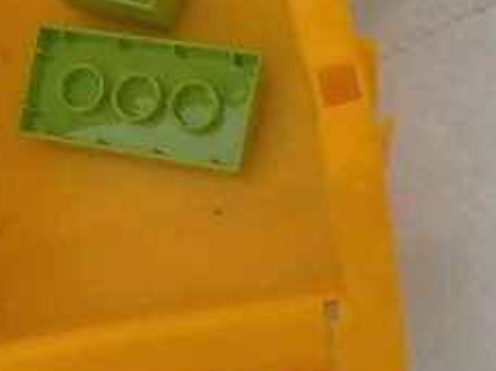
<question>From the viewpoint of someone looking out from the camera, is the green brick @ x=171, y=100 on their left or right?</question>
<answer>left</answer>
<question>In normalised coordinates running from -1 at the right edge to +1 at the left edge, is the green brick @ x=171, y=100's horizontal coordinate negative or positive?</question>
<answer>positive</answer>
